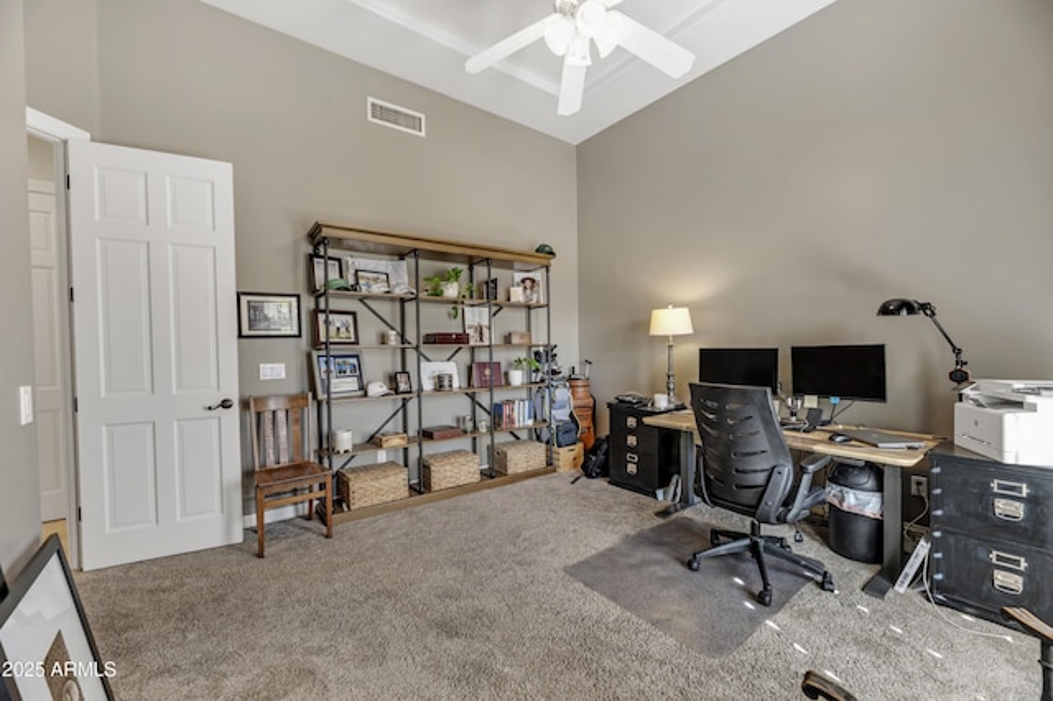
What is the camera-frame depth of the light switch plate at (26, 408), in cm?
135.4
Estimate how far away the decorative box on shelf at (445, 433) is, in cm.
387.7
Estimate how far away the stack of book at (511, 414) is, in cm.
432.8
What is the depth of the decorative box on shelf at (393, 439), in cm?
362.9
